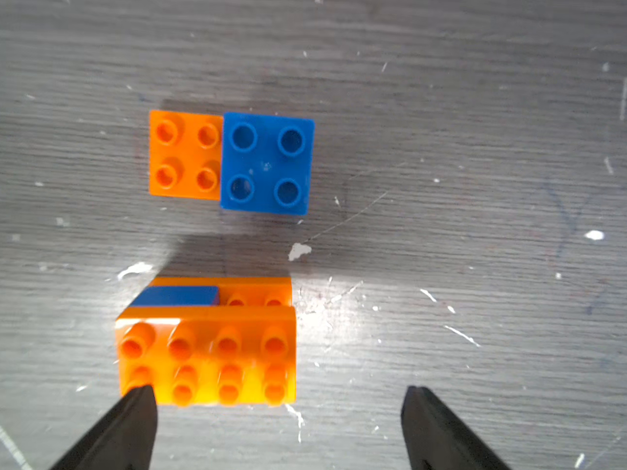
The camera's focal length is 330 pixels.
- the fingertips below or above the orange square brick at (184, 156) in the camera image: below
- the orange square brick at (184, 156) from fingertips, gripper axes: 4.2 cm left, 4.9 cm up and 6.3 cm forward
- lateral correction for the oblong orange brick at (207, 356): left
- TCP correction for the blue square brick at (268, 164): 0.8 cm left and 5.1 cm up
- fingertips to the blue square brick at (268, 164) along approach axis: 4.6 cm
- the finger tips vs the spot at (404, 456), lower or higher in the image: higher
